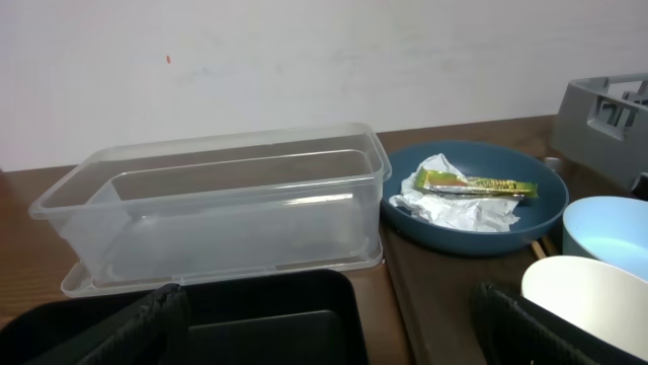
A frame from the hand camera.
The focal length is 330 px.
camera view, up or down, to get the fingers pointed at the black tray @ (279, 318) down
For the next grasp on the black tray @ (279, 318), shift left or shift right? left
Which way is the bowl @ (484, 160) from the gripper, left or right? right
